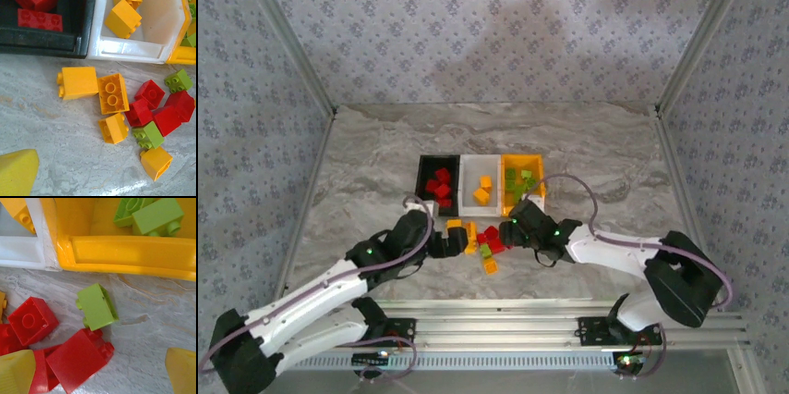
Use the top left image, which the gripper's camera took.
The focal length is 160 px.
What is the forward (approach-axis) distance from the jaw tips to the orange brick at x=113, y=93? 118 mm
